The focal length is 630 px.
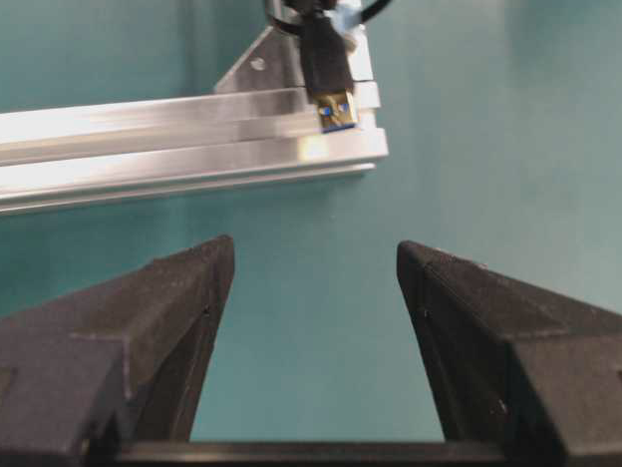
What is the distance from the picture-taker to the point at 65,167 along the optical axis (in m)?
0.214

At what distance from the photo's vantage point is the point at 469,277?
0.127m

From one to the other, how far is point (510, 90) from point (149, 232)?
16.9cm

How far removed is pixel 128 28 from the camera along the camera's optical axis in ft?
0.832

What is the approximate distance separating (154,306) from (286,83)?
0.151m

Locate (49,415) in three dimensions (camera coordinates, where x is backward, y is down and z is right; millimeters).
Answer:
(-71, 21, -29)

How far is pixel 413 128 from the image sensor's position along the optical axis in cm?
27.2

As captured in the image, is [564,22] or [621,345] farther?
[564,22]

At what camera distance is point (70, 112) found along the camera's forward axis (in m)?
0.217

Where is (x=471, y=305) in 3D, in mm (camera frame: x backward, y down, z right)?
(-115, 13, 29)

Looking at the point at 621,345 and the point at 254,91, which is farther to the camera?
the point at 254,91

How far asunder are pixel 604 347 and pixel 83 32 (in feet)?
0.748

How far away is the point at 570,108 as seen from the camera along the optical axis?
28.8cm

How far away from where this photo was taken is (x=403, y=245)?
163 mm

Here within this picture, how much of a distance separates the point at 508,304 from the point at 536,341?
1.6cm

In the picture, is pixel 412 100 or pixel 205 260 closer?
pixel 205 260

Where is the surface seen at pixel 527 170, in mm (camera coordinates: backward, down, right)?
(-280, -28, 95)

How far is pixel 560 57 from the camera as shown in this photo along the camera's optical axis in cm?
29.1

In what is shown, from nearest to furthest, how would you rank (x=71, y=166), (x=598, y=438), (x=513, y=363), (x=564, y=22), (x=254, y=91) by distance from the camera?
1. (x=598, y=438)
2. (x=513, y=363)
3. (x=71, y=166)
4. (x=254, y=91)
5. (x=564, y=22)

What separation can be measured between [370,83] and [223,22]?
70 mm

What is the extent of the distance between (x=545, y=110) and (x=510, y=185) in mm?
40

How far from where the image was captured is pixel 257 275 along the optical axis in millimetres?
251

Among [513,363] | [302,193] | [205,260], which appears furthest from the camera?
[302,193]
